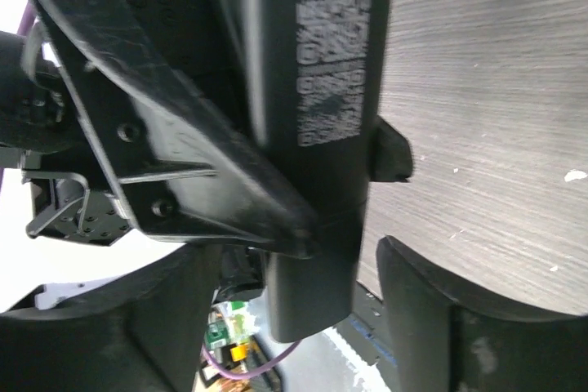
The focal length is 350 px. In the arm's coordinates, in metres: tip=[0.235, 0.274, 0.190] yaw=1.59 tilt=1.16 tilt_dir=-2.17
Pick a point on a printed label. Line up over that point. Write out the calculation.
Printed label: pixel (329, 73)
Where the gripper would land: (536, 184)
Offset right in the image: about 0.040 m, ignoring height (the point only appears left of the landing spot because of the viewpoint)
Offset up in the image: about 0.064 m
Image right, in the arm's axes = (cos(yaw), sin(yaw)) = (cos(1.59), sin(1.59)) = (-0.019, 1.000)
Image up, in the arm's axes = (-sin(yaw), cos(yaw)) = (-1.000, -0.019)
Move = offset right * image right + offset up * image up = 0.040 * (-0.019, 1.000) + 0.064 * (-1.000, -0.019) = (-0.065, 0.039) m
New position = tip + move = (0.235, 0.274) + (-0.065, 0.039) = (0.170, 0.313) m
Distance to move = sqrt((-0.065)^2 + 0.039^2) = 0.076 m
Lined up before the move (within 0.02 m)? 0.076 >= 0.02, so no
